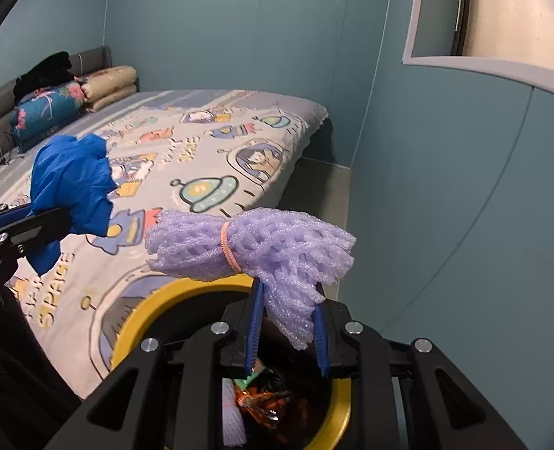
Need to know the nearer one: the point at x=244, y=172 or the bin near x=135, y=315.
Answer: Going with the bin near x=135, y=315.
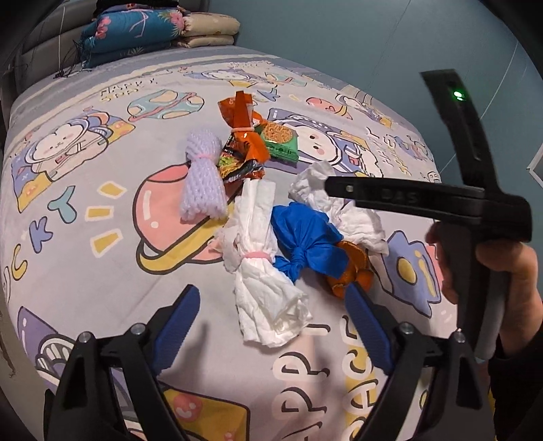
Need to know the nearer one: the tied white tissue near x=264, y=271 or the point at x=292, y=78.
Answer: Going with the tied white tissue near x=264, y=271.
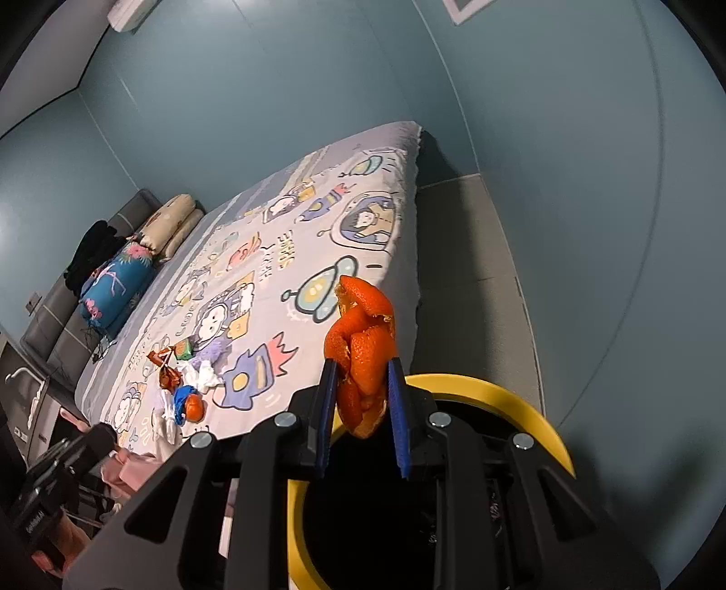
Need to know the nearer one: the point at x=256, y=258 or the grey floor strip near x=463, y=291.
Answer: Going with the point at x=256, y=258.
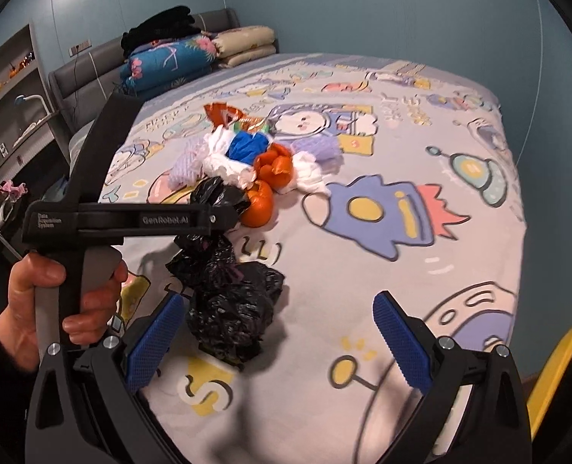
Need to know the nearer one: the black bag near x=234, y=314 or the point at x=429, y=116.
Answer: Going with the black bag near x=234, y=314.
